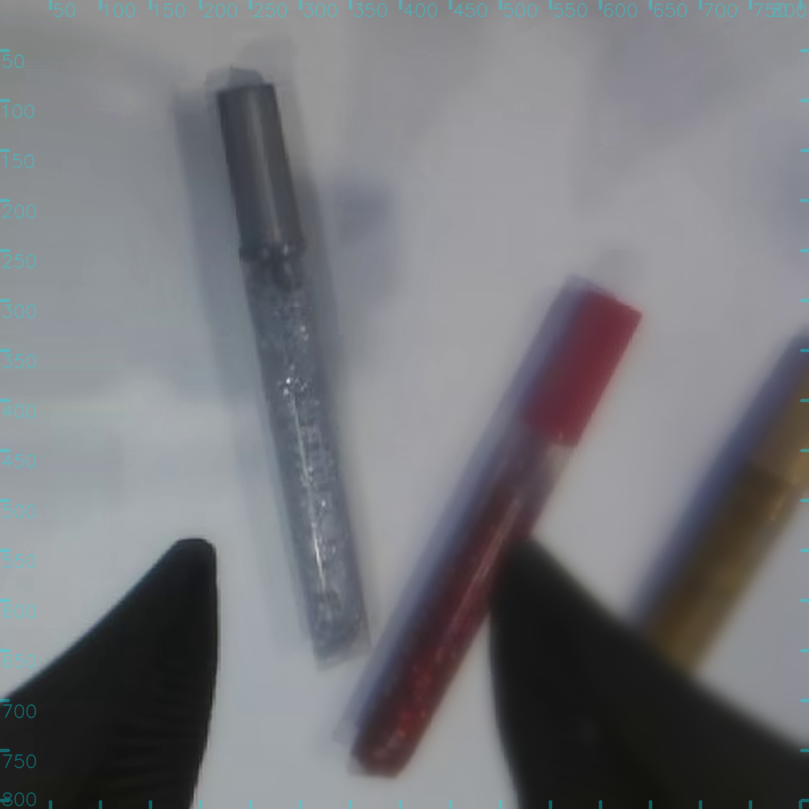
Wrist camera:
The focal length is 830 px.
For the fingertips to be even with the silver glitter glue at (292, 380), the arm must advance 6 centimetres.
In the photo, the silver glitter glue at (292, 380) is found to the left of the gripper.
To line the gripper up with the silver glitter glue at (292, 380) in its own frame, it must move 1 centimetre up.
